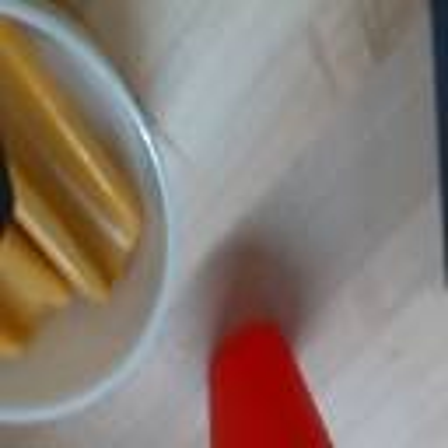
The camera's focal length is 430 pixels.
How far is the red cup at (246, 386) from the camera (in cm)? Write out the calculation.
True size ≈ 5.0 cm
Edges: (211, 386), (306, 386)
Size in pixels = 306 - 211 = 95 px
Distance = focal length × true size / size in pixels = 430 × 5.0 / 95 = 22.6 cm
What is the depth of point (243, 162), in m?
0.209
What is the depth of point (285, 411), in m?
0.198
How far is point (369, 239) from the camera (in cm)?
23.9
